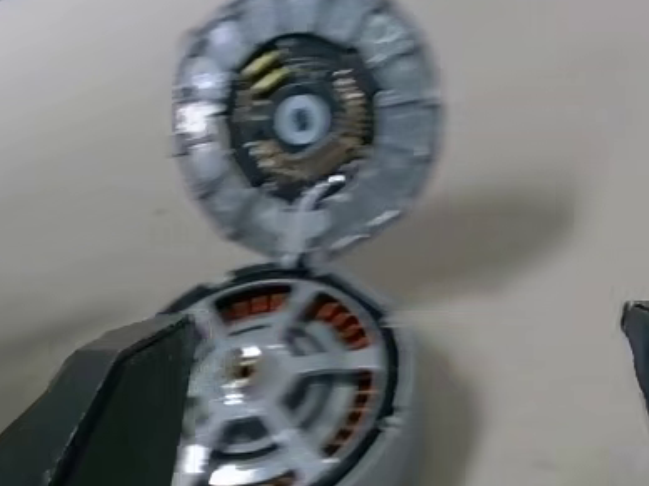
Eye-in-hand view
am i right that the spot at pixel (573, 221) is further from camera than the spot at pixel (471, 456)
Yes

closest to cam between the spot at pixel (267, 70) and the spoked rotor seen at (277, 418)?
spoked rotor seen at (277, 418)

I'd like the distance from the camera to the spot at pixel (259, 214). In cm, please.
21.7

